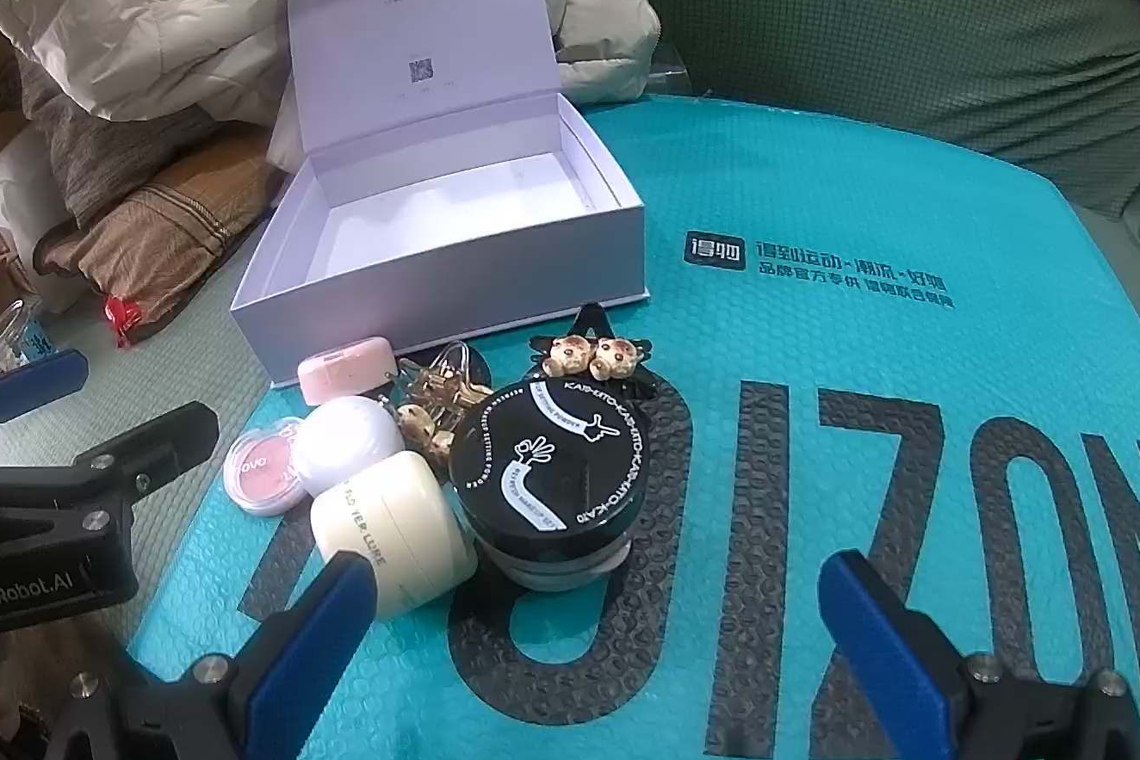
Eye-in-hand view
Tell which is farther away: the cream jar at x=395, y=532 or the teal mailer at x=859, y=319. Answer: teal mailer
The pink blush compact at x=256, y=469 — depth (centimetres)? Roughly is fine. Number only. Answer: 22
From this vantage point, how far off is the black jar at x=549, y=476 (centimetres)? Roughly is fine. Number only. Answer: 17
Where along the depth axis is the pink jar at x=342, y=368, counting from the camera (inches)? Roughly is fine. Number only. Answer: 9
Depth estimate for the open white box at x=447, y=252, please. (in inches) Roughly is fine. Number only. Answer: 9
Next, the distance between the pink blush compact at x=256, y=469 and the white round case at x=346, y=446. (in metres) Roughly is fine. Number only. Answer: 0.07
